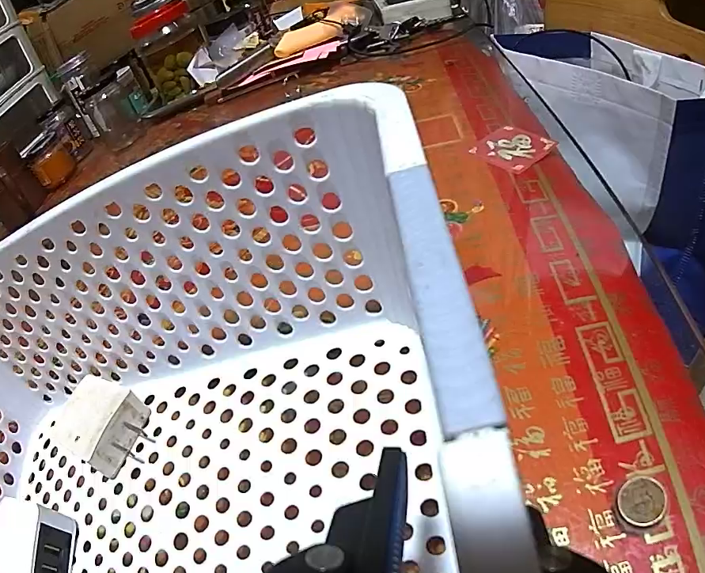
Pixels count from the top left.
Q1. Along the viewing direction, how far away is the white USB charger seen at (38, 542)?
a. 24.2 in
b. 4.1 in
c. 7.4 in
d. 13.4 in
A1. c

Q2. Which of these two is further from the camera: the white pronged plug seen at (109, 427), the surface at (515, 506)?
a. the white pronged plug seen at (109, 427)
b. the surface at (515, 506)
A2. a

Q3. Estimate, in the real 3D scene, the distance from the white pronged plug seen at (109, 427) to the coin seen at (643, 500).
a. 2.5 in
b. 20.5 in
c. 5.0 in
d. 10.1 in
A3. d

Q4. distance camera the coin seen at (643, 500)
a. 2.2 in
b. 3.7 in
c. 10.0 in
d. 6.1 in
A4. d

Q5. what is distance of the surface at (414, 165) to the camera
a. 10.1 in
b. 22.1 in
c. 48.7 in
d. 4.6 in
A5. d

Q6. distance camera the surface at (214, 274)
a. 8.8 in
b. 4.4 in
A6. a

